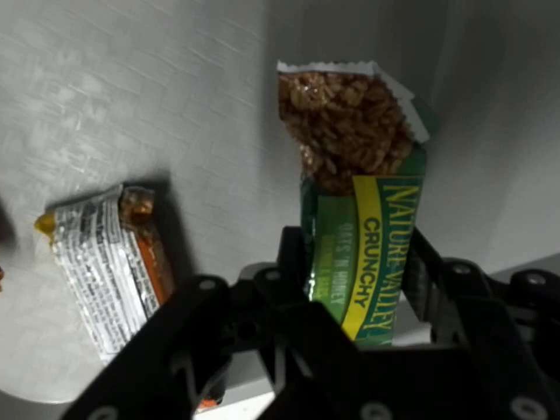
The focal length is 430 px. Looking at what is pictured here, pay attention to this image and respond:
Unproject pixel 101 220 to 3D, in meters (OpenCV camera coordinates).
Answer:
(-0.071, 0.004, 0.167)

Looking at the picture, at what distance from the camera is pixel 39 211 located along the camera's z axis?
18.1 cm

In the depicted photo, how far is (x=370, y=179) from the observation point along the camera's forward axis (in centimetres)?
13.5

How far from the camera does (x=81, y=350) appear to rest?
218mm

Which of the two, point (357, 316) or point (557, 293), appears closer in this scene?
point (557, 293)

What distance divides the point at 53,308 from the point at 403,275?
163 mm

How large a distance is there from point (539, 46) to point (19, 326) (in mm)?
267

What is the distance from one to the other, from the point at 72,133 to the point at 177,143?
41 millimetres

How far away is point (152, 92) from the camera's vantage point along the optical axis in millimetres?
165

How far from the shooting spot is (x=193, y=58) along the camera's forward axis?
0.162 meters

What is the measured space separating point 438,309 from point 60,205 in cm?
15.4

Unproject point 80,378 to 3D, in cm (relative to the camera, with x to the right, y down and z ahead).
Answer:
(-10.7, 9.0, 22.7)

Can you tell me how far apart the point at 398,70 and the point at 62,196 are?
15.0cm

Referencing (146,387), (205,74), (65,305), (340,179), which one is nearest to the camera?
(146,387)

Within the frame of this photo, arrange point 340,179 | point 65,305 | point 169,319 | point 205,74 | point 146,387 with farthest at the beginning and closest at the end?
1. point 65,305
2. point 205,74
3. point 340,179
4. point 169,319
5. point 146,387

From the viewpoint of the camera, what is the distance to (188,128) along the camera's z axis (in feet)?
0.569

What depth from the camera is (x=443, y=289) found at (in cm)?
11.7

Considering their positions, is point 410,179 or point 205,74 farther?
point 205,74

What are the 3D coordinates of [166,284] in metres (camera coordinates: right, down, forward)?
(-0.049, 0.032, 0.182)

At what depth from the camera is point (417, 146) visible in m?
0.136

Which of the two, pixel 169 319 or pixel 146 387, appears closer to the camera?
pixel 146 387

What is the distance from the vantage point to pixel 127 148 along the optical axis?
0.174 m

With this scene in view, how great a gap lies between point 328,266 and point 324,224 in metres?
0.015
